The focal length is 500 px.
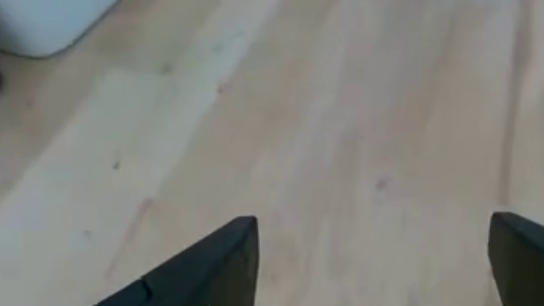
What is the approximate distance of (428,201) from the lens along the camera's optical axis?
0.879 ft

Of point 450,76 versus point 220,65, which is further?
point 220,65

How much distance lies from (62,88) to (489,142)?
12.11 inches

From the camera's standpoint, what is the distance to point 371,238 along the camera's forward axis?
26.1 centimetres

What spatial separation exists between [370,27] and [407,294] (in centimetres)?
21.2

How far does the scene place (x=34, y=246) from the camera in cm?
30.2

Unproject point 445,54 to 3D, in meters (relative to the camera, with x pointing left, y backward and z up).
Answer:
(-0.122, -0.337, 0.069)

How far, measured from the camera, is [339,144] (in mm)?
306

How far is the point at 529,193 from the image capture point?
0.846 ft

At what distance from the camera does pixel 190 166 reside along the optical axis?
0.32 m

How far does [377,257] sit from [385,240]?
0.034 ft

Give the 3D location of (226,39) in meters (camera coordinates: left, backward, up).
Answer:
(0.035, -0.395, 0.089)

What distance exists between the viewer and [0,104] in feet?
1.29

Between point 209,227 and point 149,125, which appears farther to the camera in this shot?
point 149,125

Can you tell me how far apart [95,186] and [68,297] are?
0.07 meters

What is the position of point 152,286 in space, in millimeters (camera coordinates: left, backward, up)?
(17, -75, -19)

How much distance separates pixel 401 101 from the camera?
319 mm

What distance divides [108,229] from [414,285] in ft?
0.57

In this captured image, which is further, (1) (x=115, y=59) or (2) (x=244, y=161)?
(1) (x=115, y=59)

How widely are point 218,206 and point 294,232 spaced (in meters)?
0.05

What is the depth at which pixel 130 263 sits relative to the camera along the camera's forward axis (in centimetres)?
28.1

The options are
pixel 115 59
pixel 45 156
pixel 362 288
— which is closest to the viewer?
pixel 362 288

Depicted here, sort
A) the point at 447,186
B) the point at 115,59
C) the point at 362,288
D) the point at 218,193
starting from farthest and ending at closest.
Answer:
the point at 115,59
the point at 218,193
the point at 447,186
the point at 362,288
